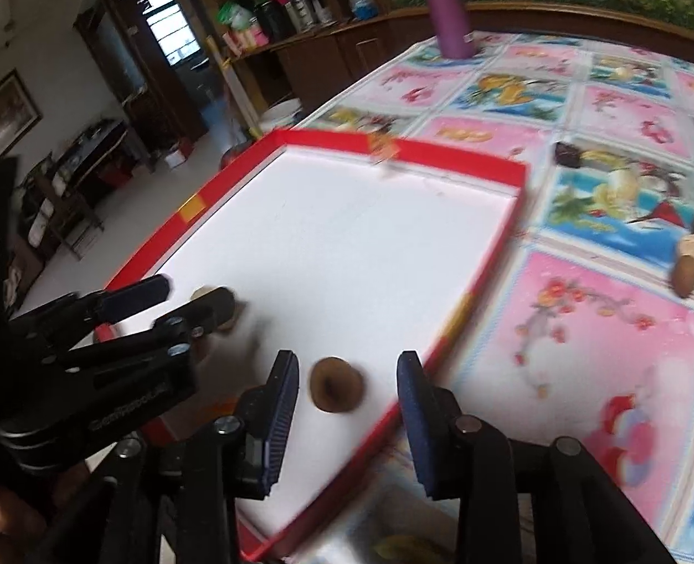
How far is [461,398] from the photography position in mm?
146

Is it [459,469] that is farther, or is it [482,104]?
[482,104]

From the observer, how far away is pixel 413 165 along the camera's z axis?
0.254m

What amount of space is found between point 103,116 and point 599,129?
510.0 centimetres

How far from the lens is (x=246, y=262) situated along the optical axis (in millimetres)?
249

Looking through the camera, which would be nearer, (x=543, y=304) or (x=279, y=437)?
(x=279, y=437)

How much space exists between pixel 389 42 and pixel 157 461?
1.604 meters

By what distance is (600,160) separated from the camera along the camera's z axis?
0.207 metres

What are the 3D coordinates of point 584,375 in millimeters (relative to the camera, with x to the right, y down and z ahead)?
(112, 45, 128)

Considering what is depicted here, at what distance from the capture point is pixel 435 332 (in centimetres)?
16.9

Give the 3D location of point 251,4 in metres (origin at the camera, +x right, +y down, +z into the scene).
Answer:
(-0.588, -1.695, 1.517)

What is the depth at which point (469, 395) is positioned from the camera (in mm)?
145

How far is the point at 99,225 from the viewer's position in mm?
2655

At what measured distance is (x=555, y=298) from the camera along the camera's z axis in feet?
0.520

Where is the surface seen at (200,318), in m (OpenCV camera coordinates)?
(-0.069, 0.018, 0.151)

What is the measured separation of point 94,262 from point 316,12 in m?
2.425

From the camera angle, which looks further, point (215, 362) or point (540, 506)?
point (215, 362)

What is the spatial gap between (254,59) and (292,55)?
0.512m

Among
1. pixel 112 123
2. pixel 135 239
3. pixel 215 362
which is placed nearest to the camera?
pixel 215 362

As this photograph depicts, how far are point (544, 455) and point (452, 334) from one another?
83mm

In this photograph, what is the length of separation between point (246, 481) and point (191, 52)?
581.4 centimetres

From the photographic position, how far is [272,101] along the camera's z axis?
1.943 meters

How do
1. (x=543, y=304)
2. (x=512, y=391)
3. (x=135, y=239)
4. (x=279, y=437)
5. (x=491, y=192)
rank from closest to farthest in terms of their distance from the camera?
(x=279, y=437) → (x=512, y=391) → (x=543, y=304) → (x=491, y=192) → (x=135, y=239)
